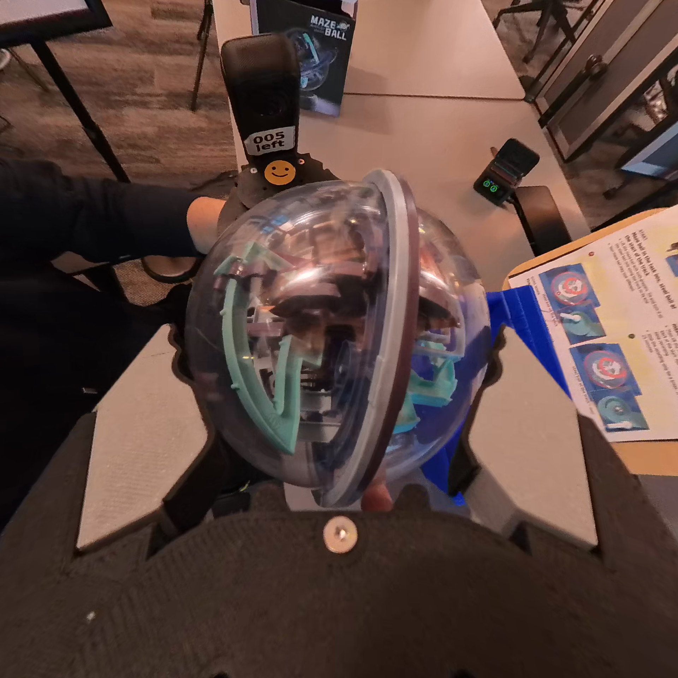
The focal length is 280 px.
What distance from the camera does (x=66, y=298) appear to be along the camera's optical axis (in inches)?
13.67

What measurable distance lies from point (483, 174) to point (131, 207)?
2.106ft

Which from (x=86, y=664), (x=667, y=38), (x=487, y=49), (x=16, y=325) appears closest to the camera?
(x=86, y=664)

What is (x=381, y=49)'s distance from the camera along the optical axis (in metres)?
0.71

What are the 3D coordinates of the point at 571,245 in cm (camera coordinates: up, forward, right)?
(14.8, 45.0, 36.9)

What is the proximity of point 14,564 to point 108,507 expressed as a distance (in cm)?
1.4

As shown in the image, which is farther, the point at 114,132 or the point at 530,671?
the point at 114,132

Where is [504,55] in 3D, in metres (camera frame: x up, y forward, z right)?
(0.782, 0.786, 0.456)

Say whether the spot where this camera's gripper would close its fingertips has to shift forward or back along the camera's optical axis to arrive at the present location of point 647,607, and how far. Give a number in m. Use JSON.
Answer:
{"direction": "back", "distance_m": 0.108}

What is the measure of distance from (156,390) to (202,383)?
32 mm

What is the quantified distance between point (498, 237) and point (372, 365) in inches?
25.61

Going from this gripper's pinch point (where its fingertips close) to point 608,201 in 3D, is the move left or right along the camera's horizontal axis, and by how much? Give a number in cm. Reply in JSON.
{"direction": "right", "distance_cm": 174.3}

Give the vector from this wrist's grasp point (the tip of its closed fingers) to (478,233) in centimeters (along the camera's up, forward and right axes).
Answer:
(20.9, 44.6, 29.4)

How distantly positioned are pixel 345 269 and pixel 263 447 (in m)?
0.07

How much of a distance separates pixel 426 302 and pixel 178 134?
1894 mm

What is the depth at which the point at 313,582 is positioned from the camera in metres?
0.04

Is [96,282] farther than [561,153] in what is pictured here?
No

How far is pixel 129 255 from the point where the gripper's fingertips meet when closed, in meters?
0.42

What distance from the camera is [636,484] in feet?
0.20

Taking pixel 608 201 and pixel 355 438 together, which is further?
pixel 608 201

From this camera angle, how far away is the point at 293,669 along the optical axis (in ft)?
0.12

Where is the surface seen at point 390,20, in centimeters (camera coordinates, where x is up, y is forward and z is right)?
(83.6, 74.6, 13.6)

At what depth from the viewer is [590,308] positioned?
0.43 meters

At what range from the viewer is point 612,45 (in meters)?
0.65

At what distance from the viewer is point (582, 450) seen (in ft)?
0.23

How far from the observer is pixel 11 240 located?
31.3 centimetres

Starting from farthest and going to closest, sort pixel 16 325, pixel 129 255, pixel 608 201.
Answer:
pixel 608 201, pixel 129 255, pixel 16 325
